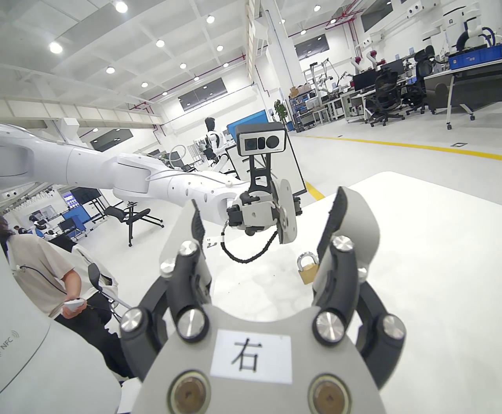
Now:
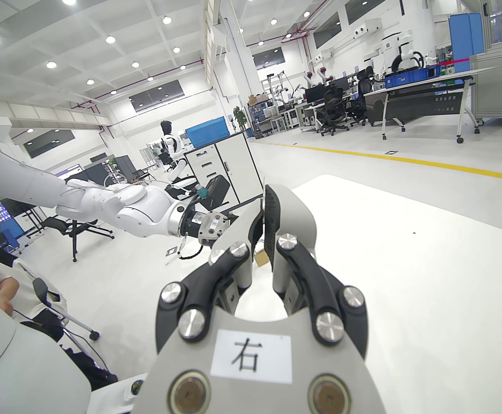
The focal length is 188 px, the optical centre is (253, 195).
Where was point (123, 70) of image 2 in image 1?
[172, 72]
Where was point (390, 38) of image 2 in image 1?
[452, 13]
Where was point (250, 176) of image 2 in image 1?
[291, 171]
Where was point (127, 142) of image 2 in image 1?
[177, 139]
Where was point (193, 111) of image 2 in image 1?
[234, 107]
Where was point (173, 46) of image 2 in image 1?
[216, 45]
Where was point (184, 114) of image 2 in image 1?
[226, 110]
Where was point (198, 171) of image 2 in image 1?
[238, 166]
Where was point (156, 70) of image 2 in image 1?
[201, 69]
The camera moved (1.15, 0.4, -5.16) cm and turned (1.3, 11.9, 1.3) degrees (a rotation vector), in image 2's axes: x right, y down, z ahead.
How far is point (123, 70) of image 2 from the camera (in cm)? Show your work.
Same point in image 1: (172, 72)
Lens distortion: too large to triangulate
Depth ≈ 565.1 cm
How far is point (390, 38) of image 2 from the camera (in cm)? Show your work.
Same point in image 1: (452, 13)
Lens distortion: too large to triangulate
Depth ≈ 322.1 cm
